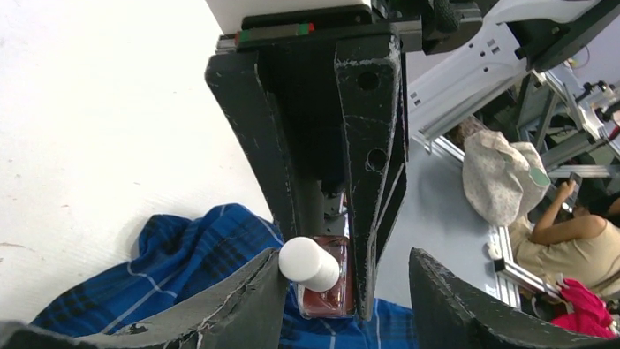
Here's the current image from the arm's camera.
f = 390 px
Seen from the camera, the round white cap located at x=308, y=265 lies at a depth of 5 inches.
